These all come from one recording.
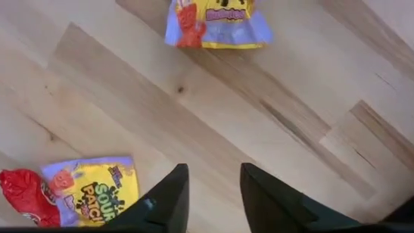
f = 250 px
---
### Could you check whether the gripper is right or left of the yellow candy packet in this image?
right

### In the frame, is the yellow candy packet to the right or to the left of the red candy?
right

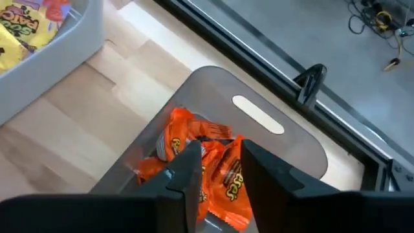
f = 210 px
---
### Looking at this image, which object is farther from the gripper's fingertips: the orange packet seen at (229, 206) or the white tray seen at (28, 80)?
the white tray

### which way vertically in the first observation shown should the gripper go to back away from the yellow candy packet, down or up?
up

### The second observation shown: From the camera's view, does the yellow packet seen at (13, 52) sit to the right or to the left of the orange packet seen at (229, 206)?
left

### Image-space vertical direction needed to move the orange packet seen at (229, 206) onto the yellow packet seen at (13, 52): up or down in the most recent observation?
up

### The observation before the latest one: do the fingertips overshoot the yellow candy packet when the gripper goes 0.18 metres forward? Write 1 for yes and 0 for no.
1

